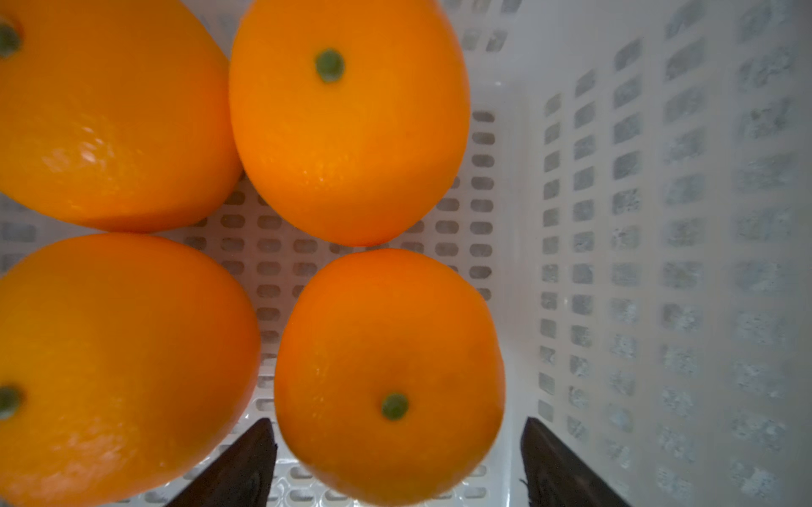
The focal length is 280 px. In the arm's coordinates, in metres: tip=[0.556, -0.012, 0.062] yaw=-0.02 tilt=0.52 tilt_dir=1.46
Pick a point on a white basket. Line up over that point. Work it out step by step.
White basket: at (659, 219)
Where the gripper would land: (395, 431)
Offset right in the image: about 0.070 m
Offset up in the image: about 0.062 m
Image right, in the arm's axes = (cos(yaw), sin(yaw)) = (cos(-0.02), sin(-0.02)) = (1.000, -0.020)
Image up, in the arm's axes = (-sin(yaw), cos(yaw)) = (0.020, 1.000)
Move = offset right * image right + offset up * image up = 0.070 * (1.000, -0.020) + 0.062 * (0.020, 1.000) = (0.071, 0.061) m
Goal = tip + move = (0.556, -0.012) + (0.071, 0.061) = (0.627, 0.049) m
Length of the move = sqrt(0.071^2 + 0.061^2) = 0.094 m
Already lined up (within 0.02 m)? 0.094 >= 0.02, so no
